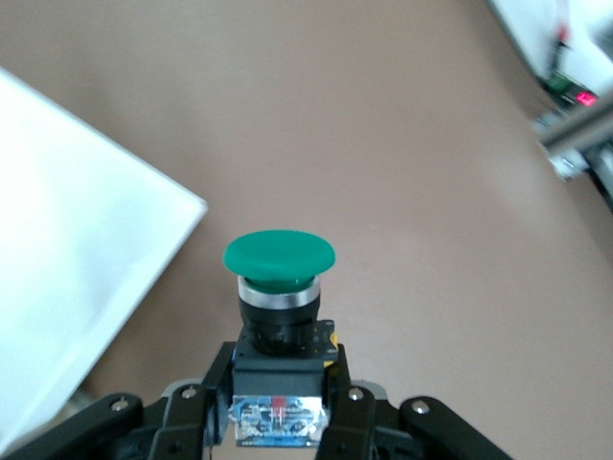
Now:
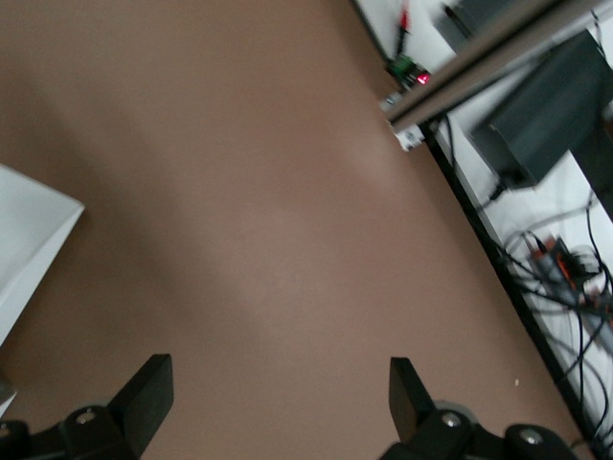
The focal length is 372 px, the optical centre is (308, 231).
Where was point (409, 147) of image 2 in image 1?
[567, 177]
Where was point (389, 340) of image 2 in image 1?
[542, 416]
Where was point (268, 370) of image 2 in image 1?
hidden
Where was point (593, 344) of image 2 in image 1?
out of view
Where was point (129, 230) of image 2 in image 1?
hidden
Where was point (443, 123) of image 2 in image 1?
[607, 151]
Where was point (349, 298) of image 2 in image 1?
[489, 352]
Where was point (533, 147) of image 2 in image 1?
out of view
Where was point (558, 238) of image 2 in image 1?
out of view
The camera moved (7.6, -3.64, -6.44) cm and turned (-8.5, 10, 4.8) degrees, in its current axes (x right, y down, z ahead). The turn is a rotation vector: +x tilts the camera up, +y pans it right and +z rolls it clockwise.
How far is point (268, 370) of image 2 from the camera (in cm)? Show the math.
Match in image 1: hidden, so can't triangulate
Estimated depth: about 47.7 cm
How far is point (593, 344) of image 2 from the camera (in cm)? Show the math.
Match in image 1: out of view, so can't triangulate
Estimated depth: about 60.1 cm
